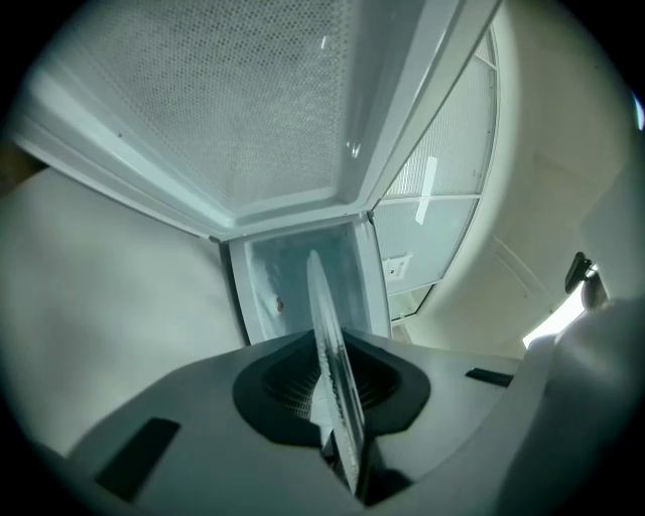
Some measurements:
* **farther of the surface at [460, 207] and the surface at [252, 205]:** surface at [460, 207]
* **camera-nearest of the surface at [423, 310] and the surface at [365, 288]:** surface at [365, 288]
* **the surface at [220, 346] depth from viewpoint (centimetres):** 17.8
